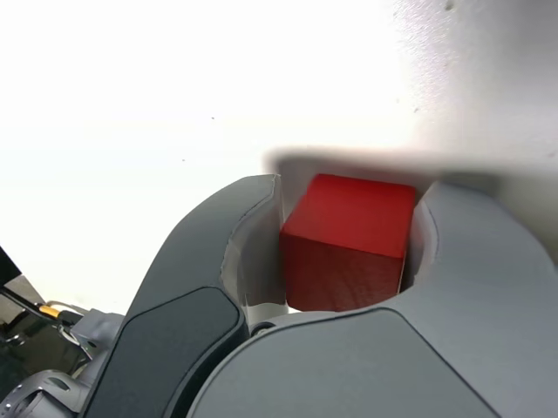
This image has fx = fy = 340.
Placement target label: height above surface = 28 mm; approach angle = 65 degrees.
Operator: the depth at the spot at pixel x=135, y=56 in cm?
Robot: 14.5 cm
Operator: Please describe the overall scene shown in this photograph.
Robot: The photograph shows a close view from a robotic gripper whose two grey fingers surround a small block. Beyond them lies a pale surface, much of which is washed out by bright light. At the lower left, some mechanical parts and cables are partly visible.
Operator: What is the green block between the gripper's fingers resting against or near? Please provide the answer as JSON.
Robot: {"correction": "The block between the fingers is red, not green.", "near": "a pale, brightly lit surface"}
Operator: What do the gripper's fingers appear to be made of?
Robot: The gripper's fingers appear to be made of smooth grey plastic.
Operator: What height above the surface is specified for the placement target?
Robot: The specified height above the surface is 28 mm.
